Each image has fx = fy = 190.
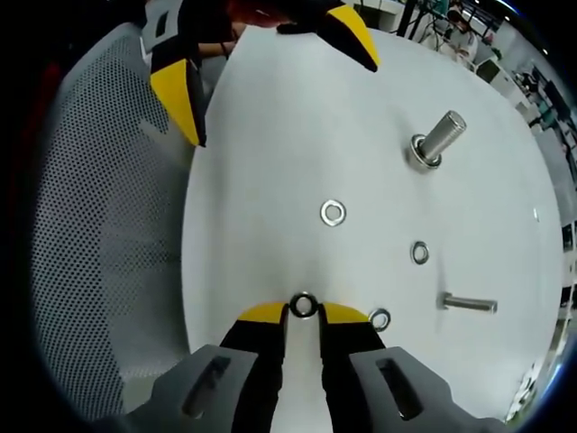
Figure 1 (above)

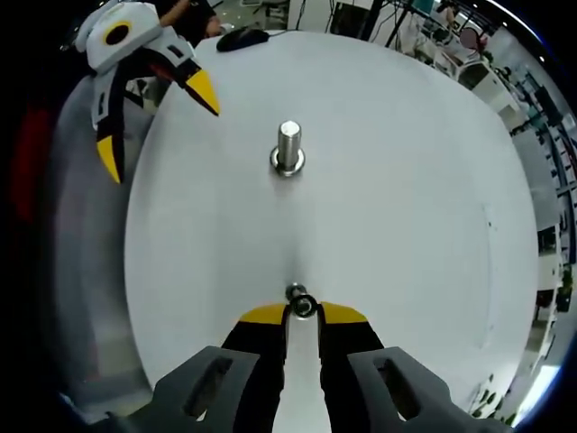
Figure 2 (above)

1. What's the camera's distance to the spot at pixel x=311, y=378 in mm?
~159 millimetres
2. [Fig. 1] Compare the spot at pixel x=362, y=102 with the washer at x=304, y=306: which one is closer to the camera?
The washer at x=304, y=306
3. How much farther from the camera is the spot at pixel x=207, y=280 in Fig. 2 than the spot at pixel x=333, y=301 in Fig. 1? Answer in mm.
50 millimetres
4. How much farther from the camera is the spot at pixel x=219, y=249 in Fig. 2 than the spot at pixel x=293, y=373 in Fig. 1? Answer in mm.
70 millimetres
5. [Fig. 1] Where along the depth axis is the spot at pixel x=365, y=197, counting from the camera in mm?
~141 millimetres
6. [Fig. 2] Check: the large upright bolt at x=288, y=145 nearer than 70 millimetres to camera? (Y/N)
N
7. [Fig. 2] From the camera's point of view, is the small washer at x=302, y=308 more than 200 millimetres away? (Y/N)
N
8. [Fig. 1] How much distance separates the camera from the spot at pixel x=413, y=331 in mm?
~115 millimetres
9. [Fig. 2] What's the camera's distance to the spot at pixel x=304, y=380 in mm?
~158 millimetres
